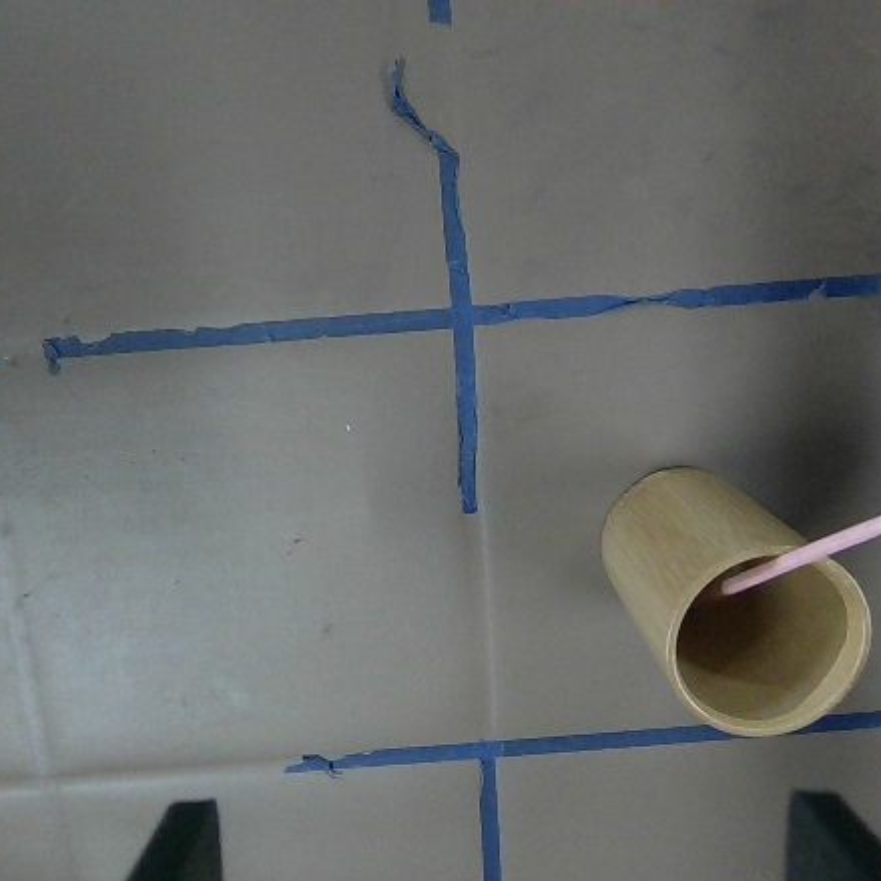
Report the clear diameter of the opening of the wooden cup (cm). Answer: 7.5
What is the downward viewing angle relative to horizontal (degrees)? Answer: 78
